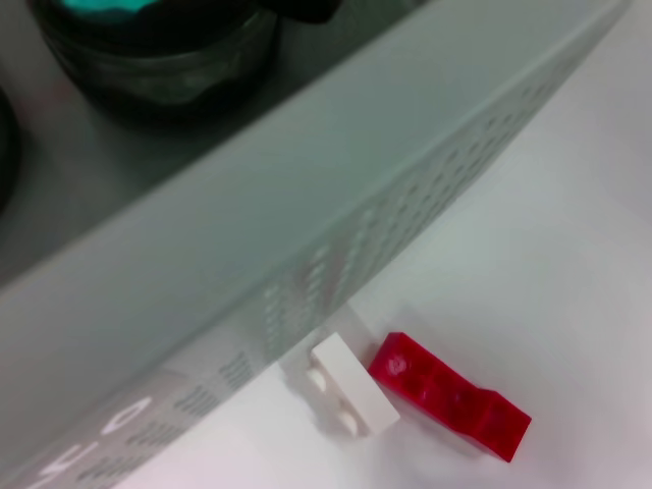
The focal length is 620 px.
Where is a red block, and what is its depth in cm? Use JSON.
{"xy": [476, 413], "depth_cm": 18.5}
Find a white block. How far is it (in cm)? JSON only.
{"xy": [338, 372], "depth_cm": 18.1}
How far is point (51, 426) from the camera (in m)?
0.041
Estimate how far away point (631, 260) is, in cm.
21.2
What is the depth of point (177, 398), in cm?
11.3
